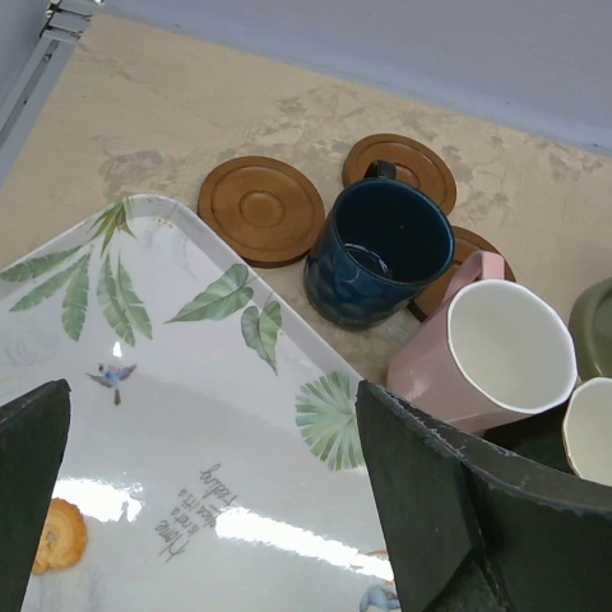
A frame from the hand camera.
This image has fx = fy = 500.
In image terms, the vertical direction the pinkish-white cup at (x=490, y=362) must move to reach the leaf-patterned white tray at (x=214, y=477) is down.
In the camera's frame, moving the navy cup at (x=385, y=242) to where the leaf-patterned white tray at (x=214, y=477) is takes 5.2 inches left, 6.4 inches down and 2.8 inches back.
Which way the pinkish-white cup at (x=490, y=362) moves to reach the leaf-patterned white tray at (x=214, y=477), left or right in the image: left.
